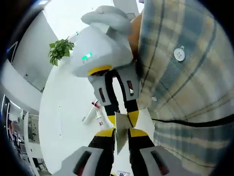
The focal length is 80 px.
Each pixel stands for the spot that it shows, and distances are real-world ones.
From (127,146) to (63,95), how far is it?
0.59m

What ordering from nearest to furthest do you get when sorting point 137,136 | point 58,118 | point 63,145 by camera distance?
point 137,136 < point 63,145 < point 58,118

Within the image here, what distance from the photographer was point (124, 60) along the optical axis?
0.08m

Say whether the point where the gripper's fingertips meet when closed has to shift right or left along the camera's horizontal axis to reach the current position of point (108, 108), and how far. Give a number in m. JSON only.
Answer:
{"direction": "left", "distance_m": 0.020}

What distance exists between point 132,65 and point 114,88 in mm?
313

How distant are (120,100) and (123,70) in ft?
0.90

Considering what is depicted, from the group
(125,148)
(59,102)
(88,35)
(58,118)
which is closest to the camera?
(88,35)

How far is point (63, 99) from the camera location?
0.49m

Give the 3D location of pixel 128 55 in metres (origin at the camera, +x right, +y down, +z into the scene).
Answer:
(0.009, -0.039, 0.074)

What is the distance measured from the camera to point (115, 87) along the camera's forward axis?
423mm

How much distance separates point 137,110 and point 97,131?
0.940 ft

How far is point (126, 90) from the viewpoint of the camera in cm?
12.6

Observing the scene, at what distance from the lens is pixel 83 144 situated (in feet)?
1.02

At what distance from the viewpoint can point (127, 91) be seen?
12.8 cm

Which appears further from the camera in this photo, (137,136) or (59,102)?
(59,102)

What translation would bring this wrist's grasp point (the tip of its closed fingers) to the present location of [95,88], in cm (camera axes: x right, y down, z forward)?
(-4.3, -5.7, 1.1)

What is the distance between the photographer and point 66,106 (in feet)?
1.48

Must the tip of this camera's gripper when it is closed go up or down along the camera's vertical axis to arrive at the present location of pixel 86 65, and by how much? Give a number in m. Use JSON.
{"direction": "up", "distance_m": 0.074}

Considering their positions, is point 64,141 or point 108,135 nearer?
point 108,135

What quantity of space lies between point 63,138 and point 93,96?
37.6 centimetres

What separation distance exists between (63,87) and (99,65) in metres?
0.71

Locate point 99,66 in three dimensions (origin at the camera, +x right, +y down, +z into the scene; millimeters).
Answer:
(-19, -24, 64)

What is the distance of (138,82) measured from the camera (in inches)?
4.81

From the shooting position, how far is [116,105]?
0.484 feet

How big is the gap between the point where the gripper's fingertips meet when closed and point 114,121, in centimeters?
2.8

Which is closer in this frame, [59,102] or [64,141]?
[64,141]

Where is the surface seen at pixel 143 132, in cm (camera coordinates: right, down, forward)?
(2.9, 5.1, 8.5)
